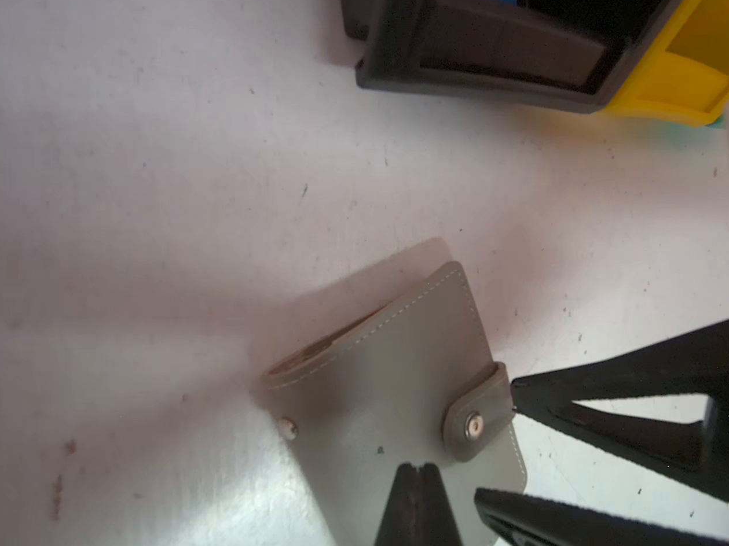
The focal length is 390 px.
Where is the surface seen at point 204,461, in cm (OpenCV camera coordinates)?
(-4.5, 5.1, 11.8)

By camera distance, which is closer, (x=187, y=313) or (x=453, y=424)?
(x=187, y=313)

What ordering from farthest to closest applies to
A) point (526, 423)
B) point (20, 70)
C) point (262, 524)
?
point (526, 423), point (262, 524), point (20, 70)

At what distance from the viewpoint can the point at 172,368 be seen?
115 mm

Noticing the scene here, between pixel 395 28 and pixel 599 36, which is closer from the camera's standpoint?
pixel 395 28

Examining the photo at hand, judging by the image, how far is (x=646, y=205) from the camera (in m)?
0.232

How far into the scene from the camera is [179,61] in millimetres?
114

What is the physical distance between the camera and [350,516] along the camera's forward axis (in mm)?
134

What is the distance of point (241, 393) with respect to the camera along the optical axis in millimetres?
122

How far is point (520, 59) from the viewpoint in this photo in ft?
0.420

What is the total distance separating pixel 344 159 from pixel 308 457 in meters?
0.093

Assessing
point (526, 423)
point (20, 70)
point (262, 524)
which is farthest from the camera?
point (526, 423)

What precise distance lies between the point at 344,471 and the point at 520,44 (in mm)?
146

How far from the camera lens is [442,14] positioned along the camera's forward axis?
10.5 cm

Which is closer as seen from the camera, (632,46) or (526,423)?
(632,46)

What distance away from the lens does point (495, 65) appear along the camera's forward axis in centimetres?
12.5

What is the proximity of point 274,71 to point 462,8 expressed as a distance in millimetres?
60

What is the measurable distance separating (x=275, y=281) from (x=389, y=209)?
47 millimetres

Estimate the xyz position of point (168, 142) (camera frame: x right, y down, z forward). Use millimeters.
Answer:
(-52, -33, 113)

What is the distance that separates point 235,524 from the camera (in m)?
0.122

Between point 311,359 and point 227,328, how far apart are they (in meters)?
0.026

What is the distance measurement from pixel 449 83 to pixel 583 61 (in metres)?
0.065

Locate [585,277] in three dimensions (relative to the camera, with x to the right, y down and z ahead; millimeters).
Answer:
(121, 3, 199)
